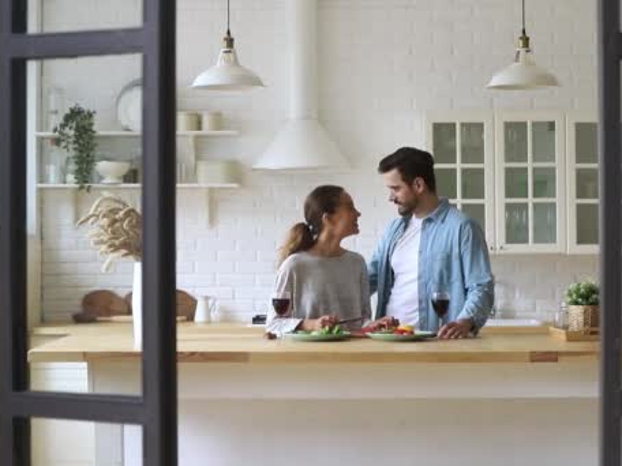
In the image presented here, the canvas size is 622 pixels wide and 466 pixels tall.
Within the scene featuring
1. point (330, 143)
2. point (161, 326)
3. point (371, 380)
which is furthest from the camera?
point (330, 143)

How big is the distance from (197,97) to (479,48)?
6.00ft

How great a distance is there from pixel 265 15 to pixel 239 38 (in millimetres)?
223

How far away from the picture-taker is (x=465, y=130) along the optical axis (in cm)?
704

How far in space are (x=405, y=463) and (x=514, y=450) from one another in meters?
0.43

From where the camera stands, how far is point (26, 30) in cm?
251

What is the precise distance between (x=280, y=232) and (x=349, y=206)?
248cm

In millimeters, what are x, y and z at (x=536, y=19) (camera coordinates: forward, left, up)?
(7324, -1442, 1363)

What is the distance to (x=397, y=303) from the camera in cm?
494

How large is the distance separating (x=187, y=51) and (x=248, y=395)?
3574mm

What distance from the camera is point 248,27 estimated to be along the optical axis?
7381 millimetres

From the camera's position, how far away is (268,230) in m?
7.38

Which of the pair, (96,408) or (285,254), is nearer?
(96,408)

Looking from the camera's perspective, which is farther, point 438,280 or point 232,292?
point 232,292

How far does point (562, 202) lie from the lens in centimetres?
699

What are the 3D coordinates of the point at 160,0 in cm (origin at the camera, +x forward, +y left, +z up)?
(236, 31, 48)

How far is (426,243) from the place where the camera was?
15.9 feet

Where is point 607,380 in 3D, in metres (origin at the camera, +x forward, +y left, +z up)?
(2.39, -0.62, -0.31)

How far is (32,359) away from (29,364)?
0.21 metres

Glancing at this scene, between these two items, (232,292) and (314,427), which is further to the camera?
(232,292)

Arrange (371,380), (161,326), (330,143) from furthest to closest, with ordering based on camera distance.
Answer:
(330,143)
(371,380)
(161,326)

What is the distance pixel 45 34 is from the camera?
8.10 feet

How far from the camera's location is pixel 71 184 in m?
2.93
